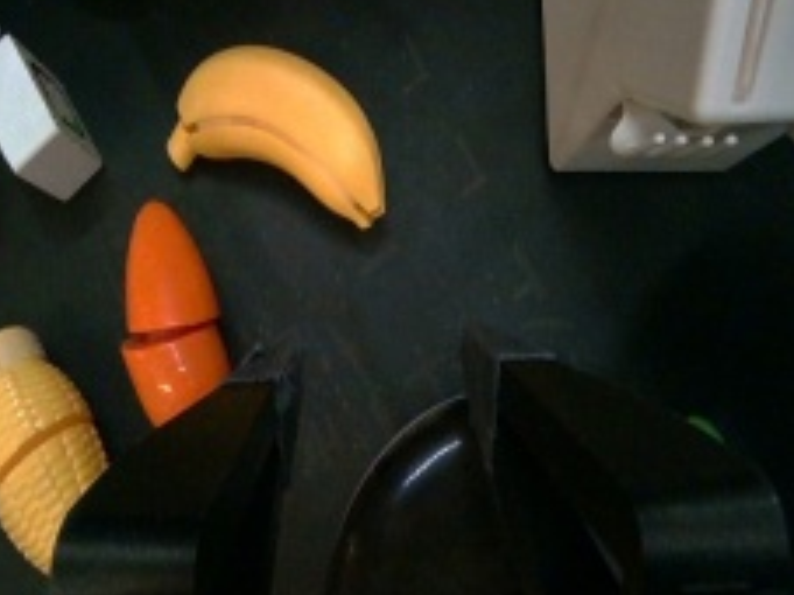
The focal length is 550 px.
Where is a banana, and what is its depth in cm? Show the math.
Pixel: (278, 106)
Opposite edges: (184, 95), (380, 157)
Size in pixels = √((380 − 184)² + (157 − 95)²) = 206 px
Real size ≈ 8.0 cm
Distance from the camera = focal length × real size / size in pixels = 550 × 8.0 / 206 = 21.4 cm
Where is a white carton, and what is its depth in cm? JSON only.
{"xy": [26, 106], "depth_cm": 20.3}
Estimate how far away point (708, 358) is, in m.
0.22
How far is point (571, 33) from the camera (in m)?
0.20
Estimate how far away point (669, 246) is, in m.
0.22
